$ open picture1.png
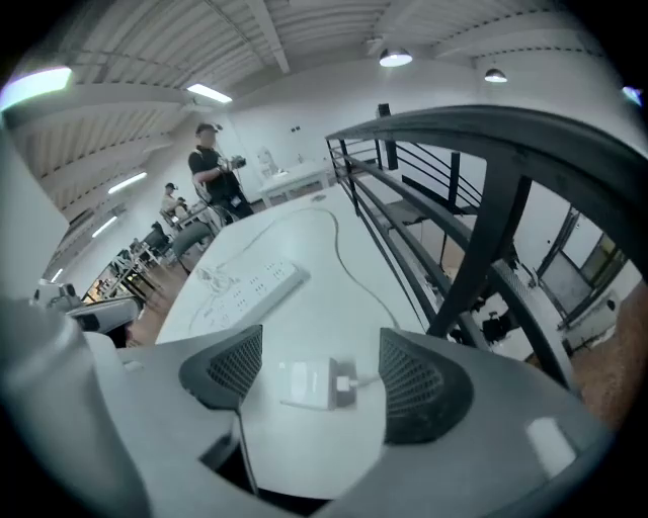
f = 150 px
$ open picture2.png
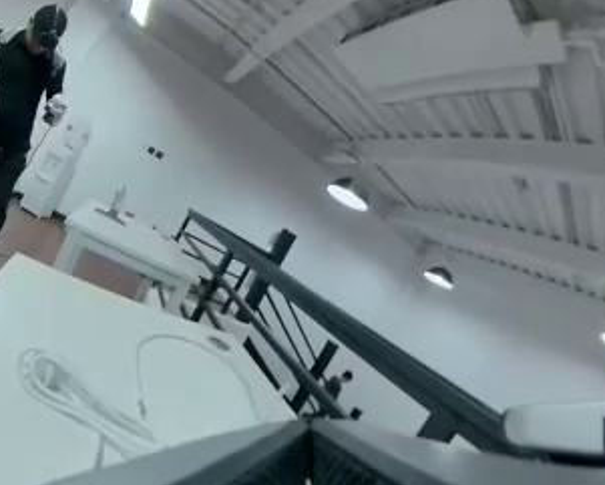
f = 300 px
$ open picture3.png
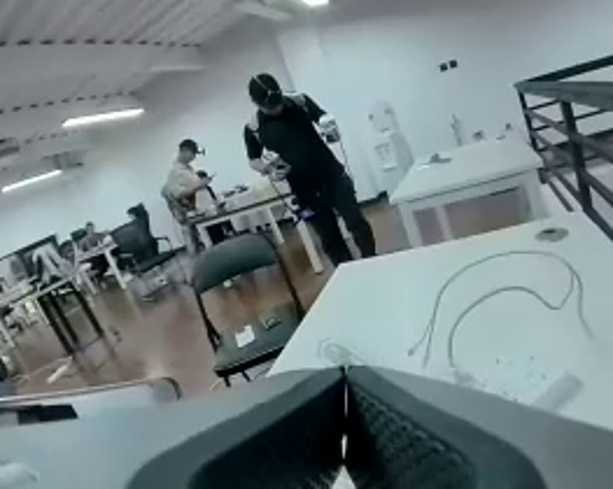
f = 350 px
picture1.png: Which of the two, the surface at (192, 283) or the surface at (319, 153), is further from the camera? The surface at (319, 153).
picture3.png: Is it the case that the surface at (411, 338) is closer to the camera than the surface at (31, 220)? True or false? True.
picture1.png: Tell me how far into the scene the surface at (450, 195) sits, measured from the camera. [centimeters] Around 249.5 cm.
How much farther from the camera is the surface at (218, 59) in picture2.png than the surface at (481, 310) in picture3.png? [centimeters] 300.8 cm.
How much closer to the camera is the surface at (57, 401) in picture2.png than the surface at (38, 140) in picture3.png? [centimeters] 454.2 cm.
